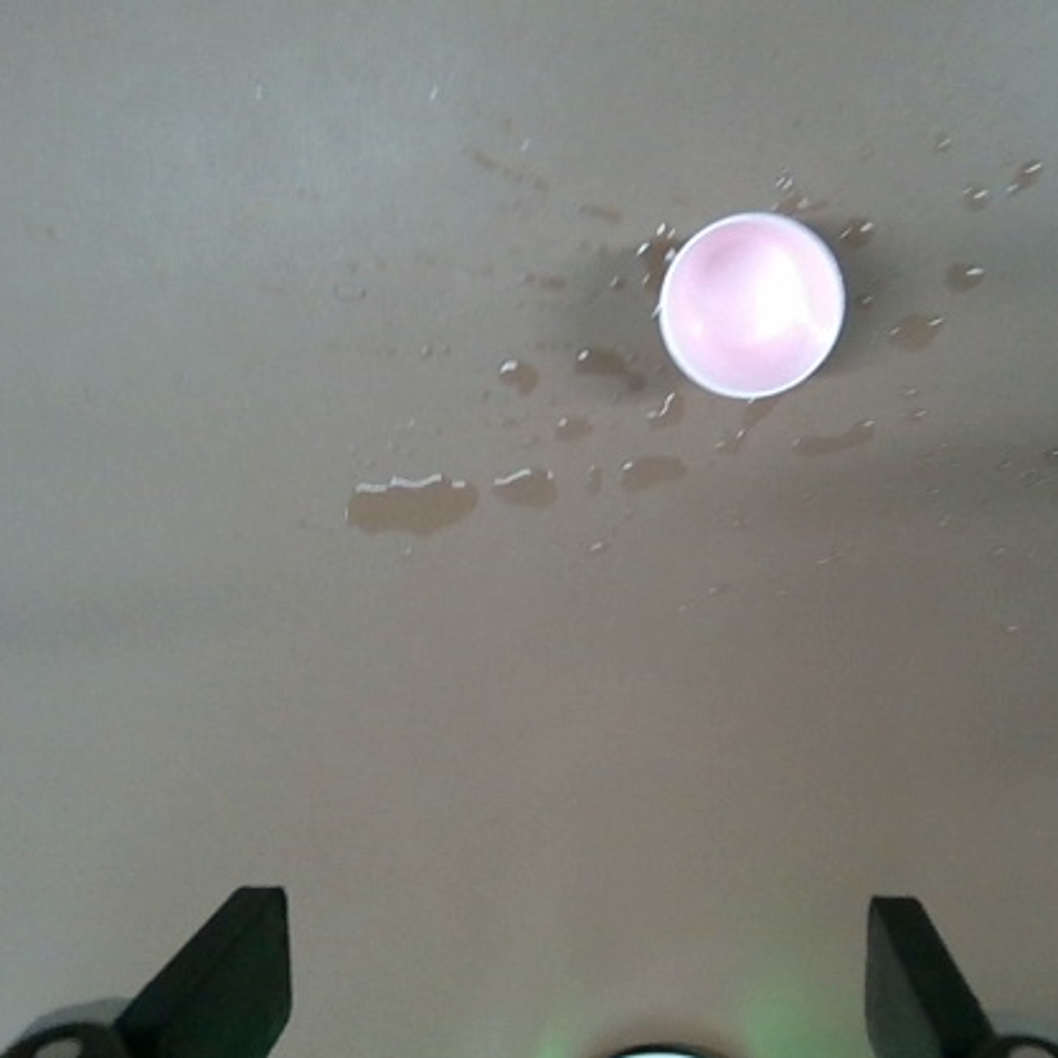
Q1. How far is the pink cup located at x=752, y=303 from me, looking through this camera? Roughly is fine.
A1. ~44 cm.

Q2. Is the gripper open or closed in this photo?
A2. The gripper is open.

Q3. Before I do anything, I need to know how wide the pink cup located at x=752, y=303 is. Roughly is fine.
A3. ~8 cm.

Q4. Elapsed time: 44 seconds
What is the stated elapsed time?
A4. The stated elapsed time is 44 seconds.

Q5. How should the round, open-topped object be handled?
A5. Gently, keeping it upright.

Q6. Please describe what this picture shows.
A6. The picture shows a pink cup with a pale rim on a dull grey-brown surface scattered with drops of clear liquid, with two dark gripper fingers visible at the bottom edge.

